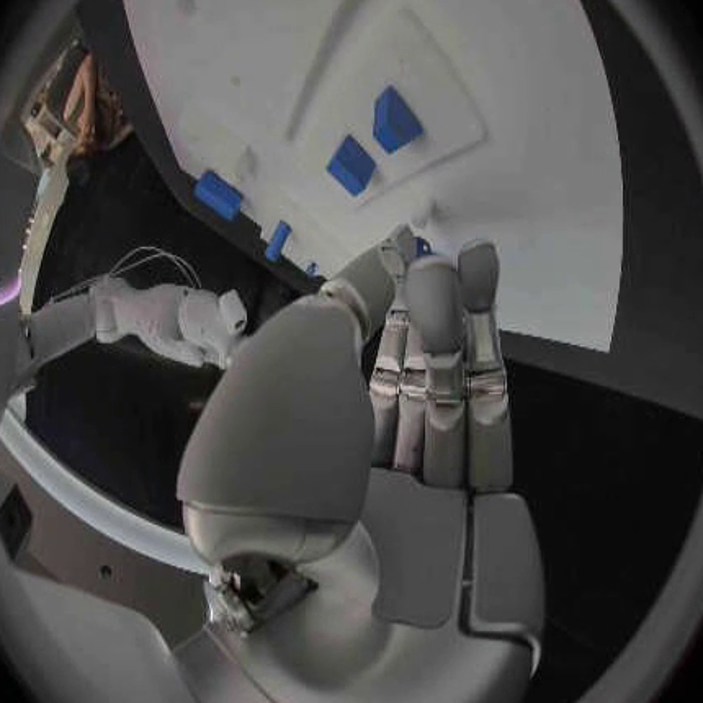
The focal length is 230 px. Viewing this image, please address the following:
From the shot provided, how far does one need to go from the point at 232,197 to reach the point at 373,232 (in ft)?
0.633

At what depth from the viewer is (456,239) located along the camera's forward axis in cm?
13.3

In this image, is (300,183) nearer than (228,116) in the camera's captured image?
No

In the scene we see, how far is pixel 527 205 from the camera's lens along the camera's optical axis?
0.258 feet

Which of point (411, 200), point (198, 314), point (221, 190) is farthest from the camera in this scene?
point (198, 314)

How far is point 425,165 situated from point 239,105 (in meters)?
0.128

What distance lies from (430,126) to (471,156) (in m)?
0.024

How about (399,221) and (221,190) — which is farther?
(221,190)

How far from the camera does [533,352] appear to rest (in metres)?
0.204

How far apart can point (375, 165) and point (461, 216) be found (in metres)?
0.057

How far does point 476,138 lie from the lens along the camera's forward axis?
63 millimetres

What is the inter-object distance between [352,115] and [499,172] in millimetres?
75

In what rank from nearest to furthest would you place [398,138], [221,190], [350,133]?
[398,138]
[350,133]
[221,190]

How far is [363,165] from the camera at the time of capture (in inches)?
3.94

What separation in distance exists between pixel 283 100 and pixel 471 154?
0.338 ft

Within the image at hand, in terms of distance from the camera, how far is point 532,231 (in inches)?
3.48

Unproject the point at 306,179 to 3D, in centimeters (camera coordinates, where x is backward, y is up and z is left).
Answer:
(-15.4, 11.2, 3.6)

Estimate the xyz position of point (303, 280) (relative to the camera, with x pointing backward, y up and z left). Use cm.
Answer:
(-52.2, 14.1, 12.0)

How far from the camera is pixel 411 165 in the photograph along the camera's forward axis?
0.307ft

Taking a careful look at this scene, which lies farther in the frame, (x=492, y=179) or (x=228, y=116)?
(x=228, y=116)

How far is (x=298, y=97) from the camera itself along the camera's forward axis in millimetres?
82

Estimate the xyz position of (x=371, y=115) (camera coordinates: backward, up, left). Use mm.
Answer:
(-79, 88, -10)

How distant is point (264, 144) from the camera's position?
13.6 centimetres
